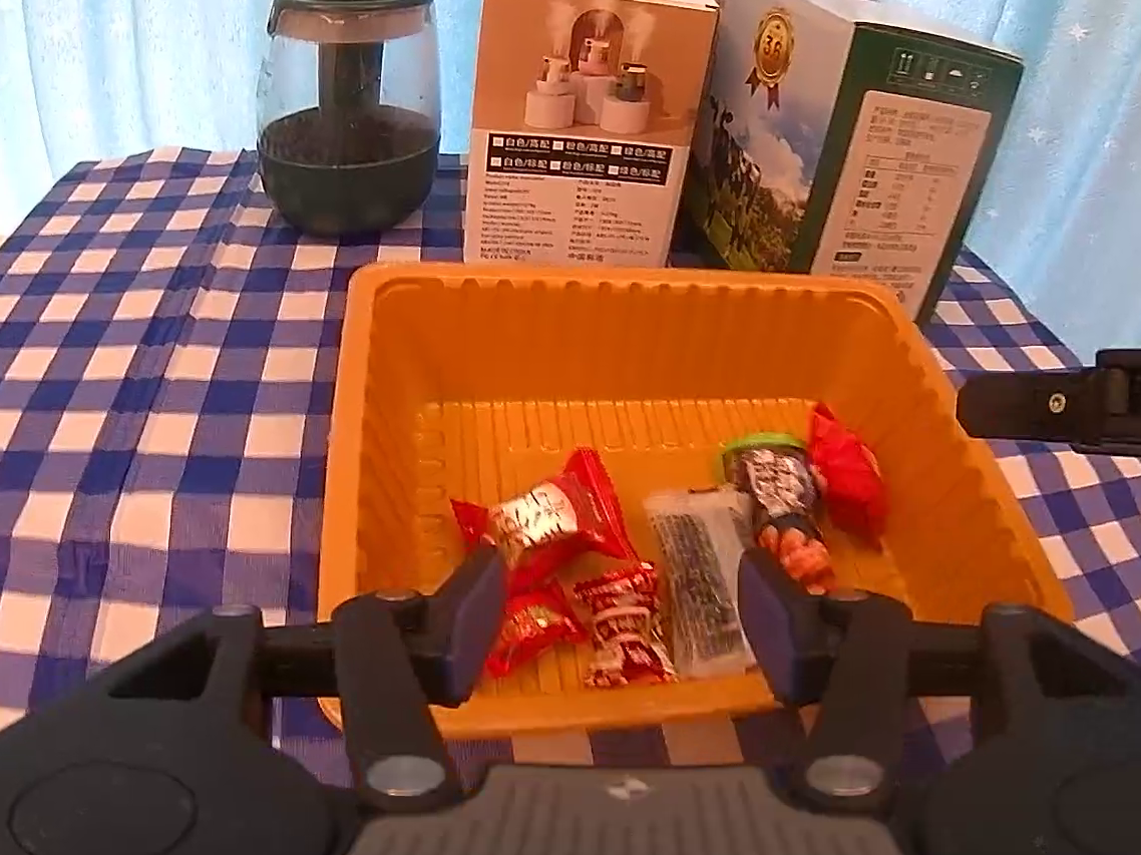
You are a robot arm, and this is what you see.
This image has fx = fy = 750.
Compute the real length of the dark red snack packet at (843,466). Write numbers in words. Three inches.
Camera-to-dark red snack packet at (843,466) range? Write numbers in words. Thirteen inches.
In three-dimensional space, how far apart are the orange plastic tray at (470,381) and the dark red snack packet at (843,466)? Write numbers in words. Seven inches.
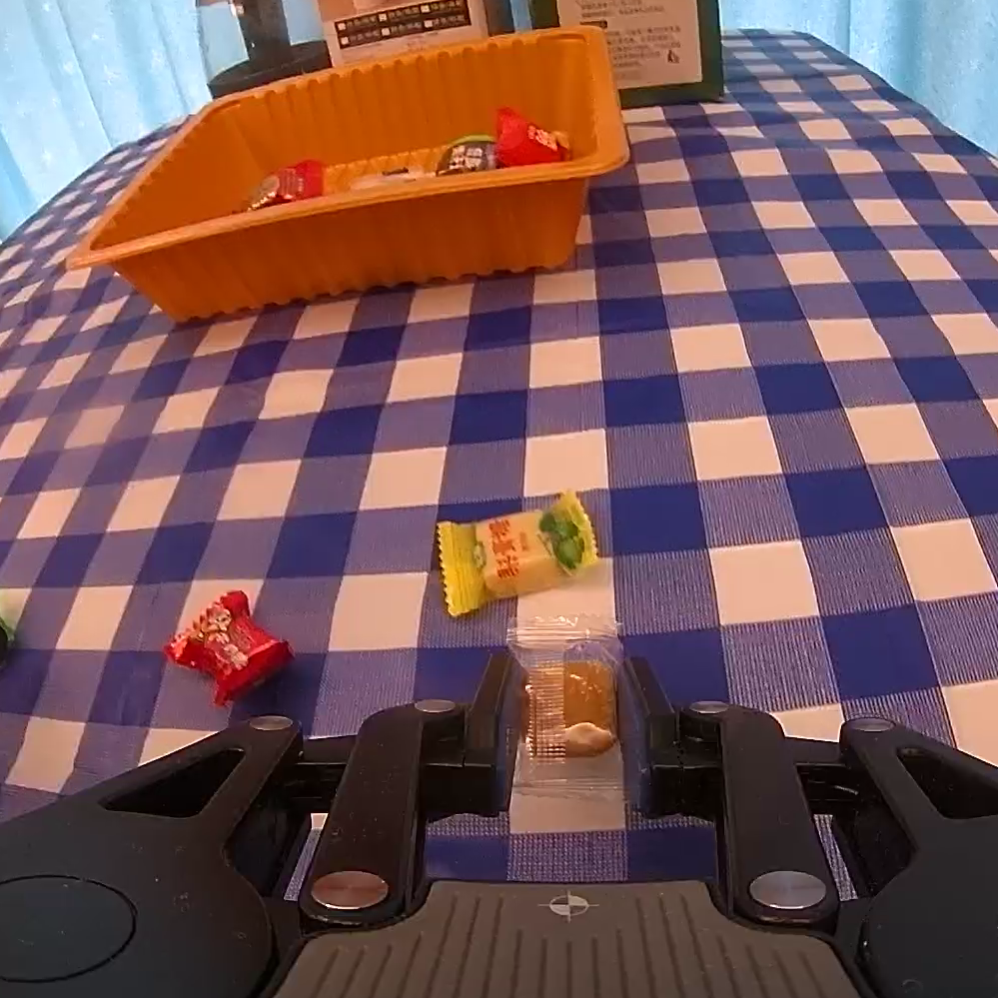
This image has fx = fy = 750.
Compute the real length of the yellow-green packet. Write numbers in words. Two inches.
Camera-to-red candy at (222,644) range? Write numbers in words. Eight inches.
In three-dimensional space, how far apart are the yellow-green packet at (510,554) and the red candy at (222,644)? Write numbers in words. Three inches.
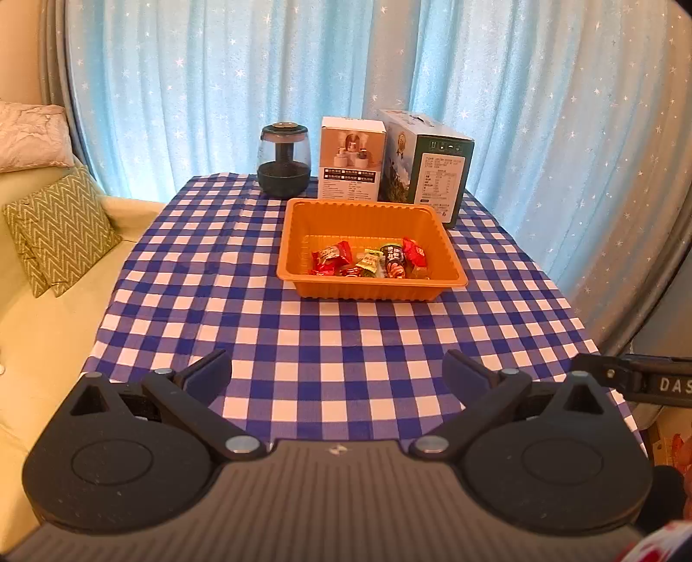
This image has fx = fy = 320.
Camera-to-white box at (351,145) range? Write numbers in words. Twenty-five inches.
In three-dimensional space, how far apart are the white box at (351,145) and the blue-and-white checked cloth at (320,369)? Write numbers in words. Eighteen inches.
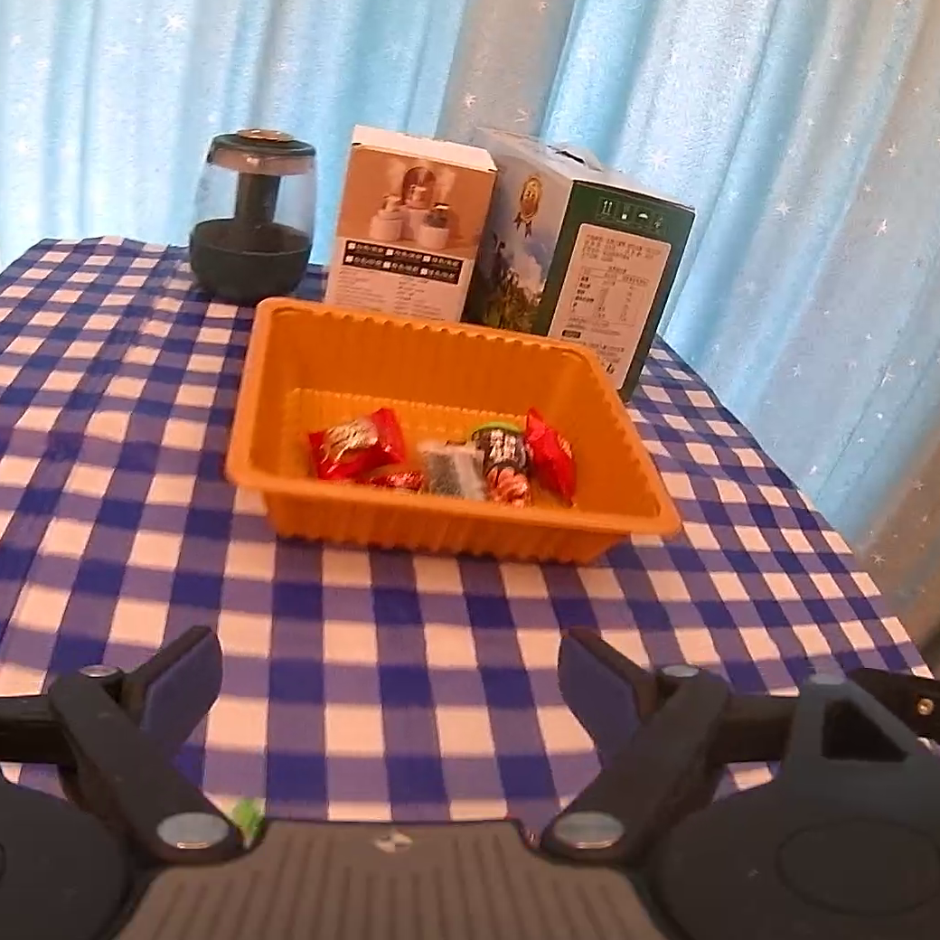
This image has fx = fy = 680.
Camera-to-orange tray range? Write numbers in words. Twenty inches.
In three-dimensional space, how far apart are the orange tray at (321,364) and the green box at (582,254)? Write numbers in words. Nine inches.
